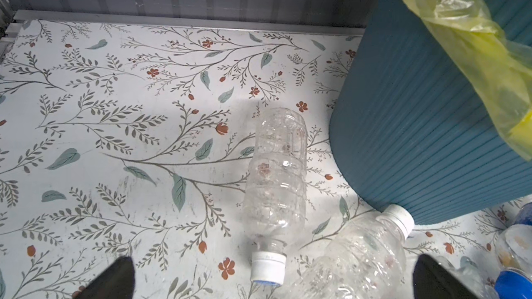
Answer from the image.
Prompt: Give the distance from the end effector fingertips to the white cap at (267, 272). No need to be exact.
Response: 17 cm

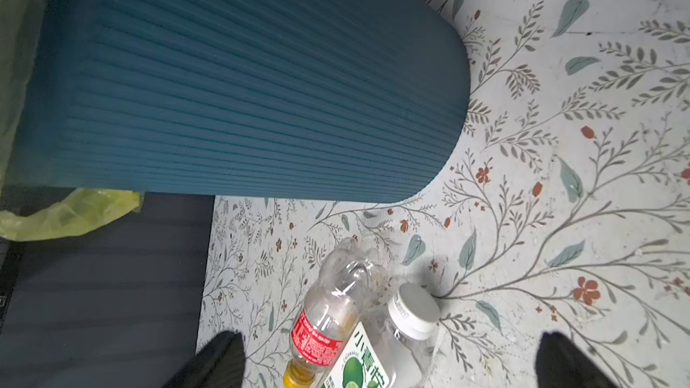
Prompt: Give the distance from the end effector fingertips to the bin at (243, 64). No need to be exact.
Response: 15 cm

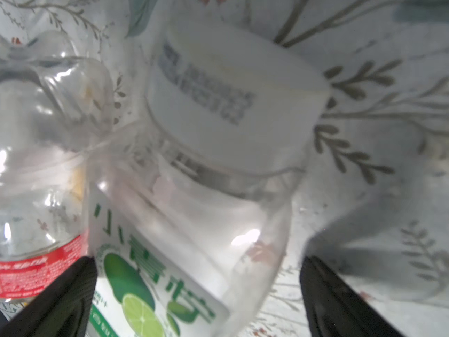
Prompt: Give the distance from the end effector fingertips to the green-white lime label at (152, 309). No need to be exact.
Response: 2 cm

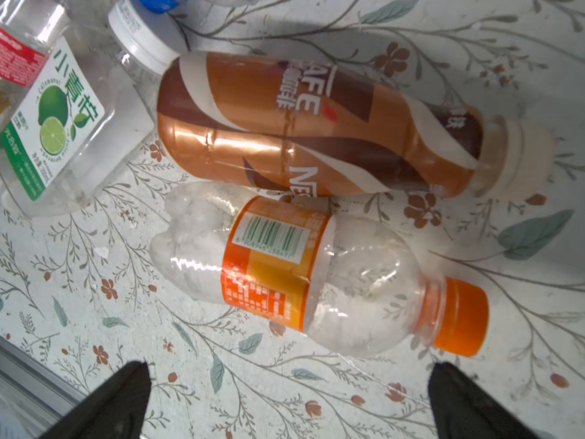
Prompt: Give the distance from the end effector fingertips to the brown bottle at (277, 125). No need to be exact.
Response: 9 cm

